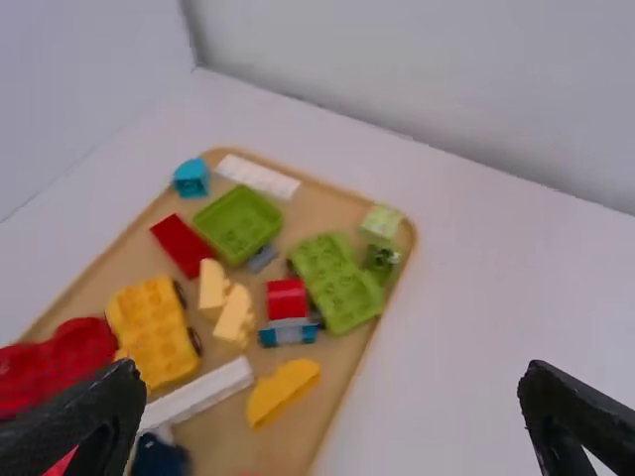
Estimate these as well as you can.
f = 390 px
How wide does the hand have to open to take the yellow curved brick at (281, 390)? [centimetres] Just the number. 2.4
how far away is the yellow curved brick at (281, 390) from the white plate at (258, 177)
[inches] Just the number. 9.4
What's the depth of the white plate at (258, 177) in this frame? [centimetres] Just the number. 43.4
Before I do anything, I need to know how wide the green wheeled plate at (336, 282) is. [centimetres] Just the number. 5.1
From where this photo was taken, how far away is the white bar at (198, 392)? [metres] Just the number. 0.273
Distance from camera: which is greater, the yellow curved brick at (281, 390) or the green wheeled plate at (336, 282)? green wheeled plate
